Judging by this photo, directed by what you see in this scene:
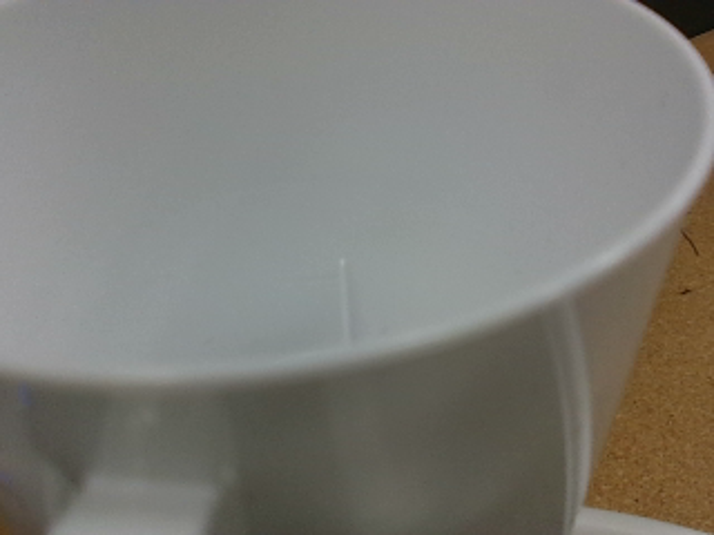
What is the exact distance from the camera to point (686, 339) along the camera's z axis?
0.480 m

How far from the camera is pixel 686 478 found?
390 mm

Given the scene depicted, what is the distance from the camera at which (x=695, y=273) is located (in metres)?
0.531

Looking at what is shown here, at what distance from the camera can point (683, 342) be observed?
478mm

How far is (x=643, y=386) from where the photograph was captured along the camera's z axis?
450 millimetres
